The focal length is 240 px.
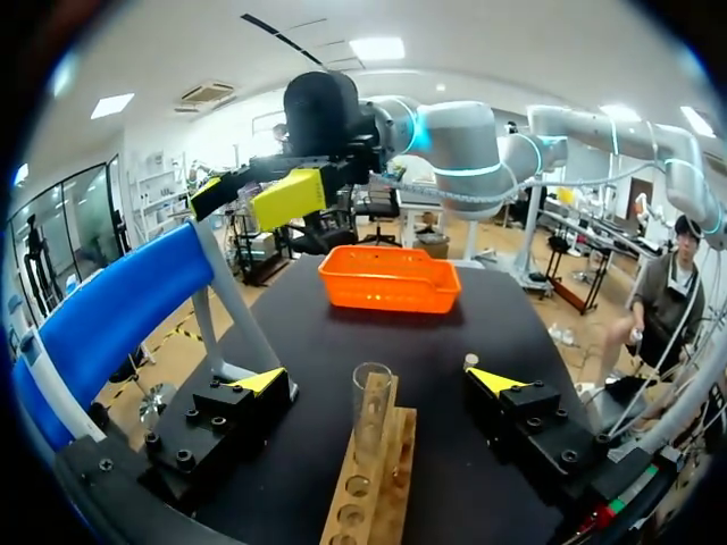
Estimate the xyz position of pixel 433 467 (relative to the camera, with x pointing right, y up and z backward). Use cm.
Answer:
(7.2, -22.5, -22.7)

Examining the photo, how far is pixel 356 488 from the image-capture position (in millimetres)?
153

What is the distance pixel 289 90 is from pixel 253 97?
4.61m

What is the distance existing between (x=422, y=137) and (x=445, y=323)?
35.1 cm

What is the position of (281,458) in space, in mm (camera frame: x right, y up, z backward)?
(-120, -222, -232)

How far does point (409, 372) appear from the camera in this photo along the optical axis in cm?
36.9

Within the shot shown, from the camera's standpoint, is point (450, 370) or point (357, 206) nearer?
point (450, 370)

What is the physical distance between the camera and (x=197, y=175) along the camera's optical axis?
190.2cm

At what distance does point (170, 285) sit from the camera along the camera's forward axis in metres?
0.16

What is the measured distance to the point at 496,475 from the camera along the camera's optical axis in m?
0.20

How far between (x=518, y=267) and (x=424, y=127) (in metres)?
2.43

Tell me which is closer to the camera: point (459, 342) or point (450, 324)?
point (459, 342)

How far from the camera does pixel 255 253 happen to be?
94.76 inches

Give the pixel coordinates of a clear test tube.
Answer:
(373,411)

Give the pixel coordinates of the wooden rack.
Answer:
(370,492)

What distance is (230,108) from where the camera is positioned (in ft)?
10.24

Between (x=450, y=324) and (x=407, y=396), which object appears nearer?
(x=407, y=396)

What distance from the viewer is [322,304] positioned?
0.53m

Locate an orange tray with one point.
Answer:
(389,283)

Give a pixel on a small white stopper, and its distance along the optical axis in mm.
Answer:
(469,361), 354 mm

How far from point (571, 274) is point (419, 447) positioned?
3.43 meters
